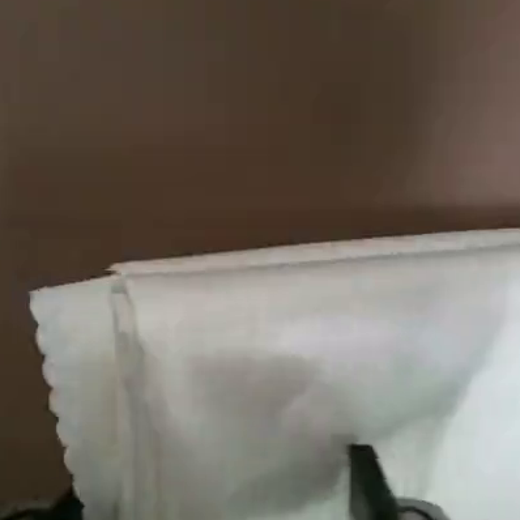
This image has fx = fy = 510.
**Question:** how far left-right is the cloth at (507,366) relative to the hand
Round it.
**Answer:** That's 8 cm right.

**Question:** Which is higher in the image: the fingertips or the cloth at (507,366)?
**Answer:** In the image, the cloth at (507,366) appears higher than the fingertips.

